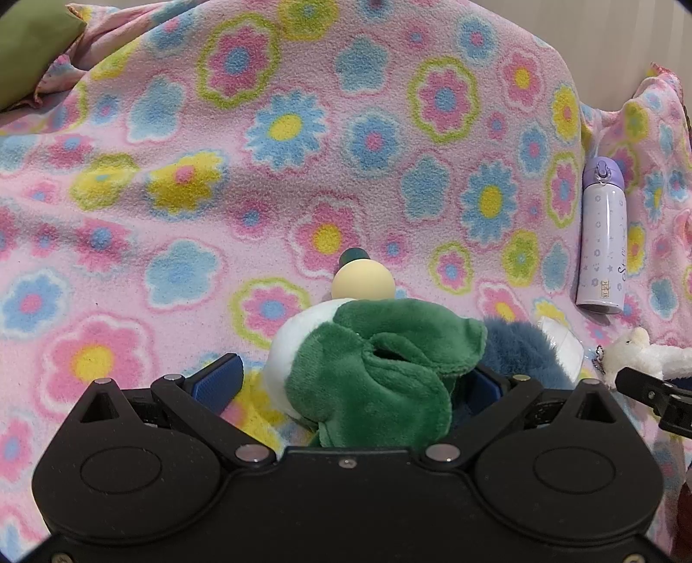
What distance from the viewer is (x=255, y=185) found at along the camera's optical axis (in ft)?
0.709

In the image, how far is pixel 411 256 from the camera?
263 mm

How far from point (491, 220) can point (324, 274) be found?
165 mm

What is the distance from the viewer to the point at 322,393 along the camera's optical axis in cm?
9.8

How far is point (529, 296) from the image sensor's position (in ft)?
0.927

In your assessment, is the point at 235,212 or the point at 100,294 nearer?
the point at 100,294

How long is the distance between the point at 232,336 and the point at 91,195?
0.150m

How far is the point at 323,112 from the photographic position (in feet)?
0.753

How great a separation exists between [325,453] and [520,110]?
32.6 centimetres

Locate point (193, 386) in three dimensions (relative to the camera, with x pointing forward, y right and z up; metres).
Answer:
(0.096, -0.052, -0.035)

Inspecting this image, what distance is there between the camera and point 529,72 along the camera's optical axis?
0.775ft

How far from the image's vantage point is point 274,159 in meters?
0.217

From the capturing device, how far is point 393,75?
9.00 inches

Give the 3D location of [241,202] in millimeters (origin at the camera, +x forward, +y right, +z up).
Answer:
(218, -78, 57)

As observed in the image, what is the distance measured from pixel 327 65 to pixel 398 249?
0.165m

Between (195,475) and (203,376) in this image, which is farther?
(203,376)

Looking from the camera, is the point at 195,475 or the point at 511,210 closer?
the point at 195,475
